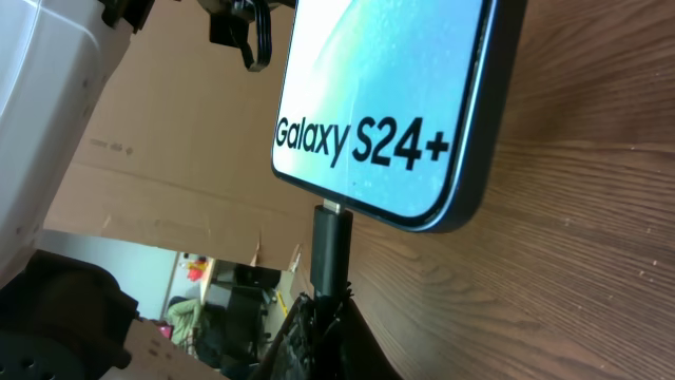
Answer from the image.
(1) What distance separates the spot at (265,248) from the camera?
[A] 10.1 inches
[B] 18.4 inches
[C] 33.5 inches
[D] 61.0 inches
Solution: [C]
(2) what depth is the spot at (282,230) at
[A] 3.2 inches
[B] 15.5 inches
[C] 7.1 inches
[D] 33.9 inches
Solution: [D]
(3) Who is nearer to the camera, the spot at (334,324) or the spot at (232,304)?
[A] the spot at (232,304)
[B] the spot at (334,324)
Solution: [B]
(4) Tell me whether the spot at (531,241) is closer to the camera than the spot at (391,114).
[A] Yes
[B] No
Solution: [B]
